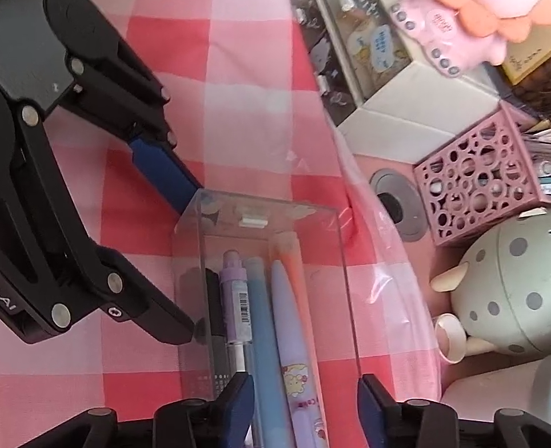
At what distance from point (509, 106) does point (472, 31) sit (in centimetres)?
8.9

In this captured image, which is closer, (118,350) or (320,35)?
(118,350)

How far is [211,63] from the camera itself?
0.26 meters

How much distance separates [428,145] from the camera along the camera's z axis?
1.030ft

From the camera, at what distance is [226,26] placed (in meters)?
0.27

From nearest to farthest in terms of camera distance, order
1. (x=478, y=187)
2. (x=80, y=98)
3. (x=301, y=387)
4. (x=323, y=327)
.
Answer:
(x=80, y=98), (x=301, y=387), (x=323, y=327), (x=478, y=187)

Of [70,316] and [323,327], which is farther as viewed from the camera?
[323,327]

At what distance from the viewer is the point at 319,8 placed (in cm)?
29.3

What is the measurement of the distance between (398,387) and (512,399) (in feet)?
0.24

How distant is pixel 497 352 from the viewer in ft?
0.84

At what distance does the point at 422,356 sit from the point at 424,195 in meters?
0.14

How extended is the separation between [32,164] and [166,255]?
0.10 meters

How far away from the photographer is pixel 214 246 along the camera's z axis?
21.2cm

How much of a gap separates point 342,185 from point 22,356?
202mm

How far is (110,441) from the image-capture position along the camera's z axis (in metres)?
0.07

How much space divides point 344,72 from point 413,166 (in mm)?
115

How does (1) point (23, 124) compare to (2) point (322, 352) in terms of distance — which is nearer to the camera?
(1) point (23, 124)

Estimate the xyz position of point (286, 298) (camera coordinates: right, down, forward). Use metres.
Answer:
(0.005, 0.037, 0.208)

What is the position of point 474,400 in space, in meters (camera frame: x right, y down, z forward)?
(0.122, 0.106, 0.225)

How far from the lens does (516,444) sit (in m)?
0.07

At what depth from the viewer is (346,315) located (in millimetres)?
245

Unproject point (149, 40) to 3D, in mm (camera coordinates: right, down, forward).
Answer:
(-83, -122, 254)

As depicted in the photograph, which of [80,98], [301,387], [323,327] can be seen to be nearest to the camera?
[80,98]
